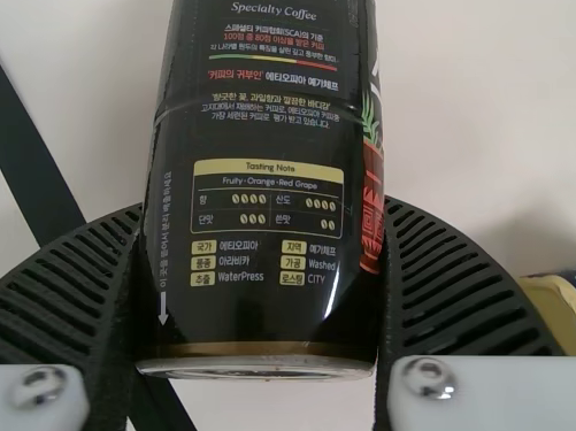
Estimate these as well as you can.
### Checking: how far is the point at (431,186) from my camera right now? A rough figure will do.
194 mm.

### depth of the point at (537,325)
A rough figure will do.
76 mm.

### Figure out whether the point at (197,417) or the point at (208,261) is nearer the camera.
The point at (208,261).

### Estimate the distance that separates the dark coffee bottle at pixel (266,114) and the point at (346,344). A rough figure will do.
50 mm.

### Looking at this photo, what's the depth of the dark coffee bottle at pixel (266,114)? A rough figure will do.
94 mm.

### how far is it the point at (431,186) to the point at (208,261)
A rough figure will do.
133 mm.

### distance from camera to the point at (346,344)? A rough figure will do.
90 mm.

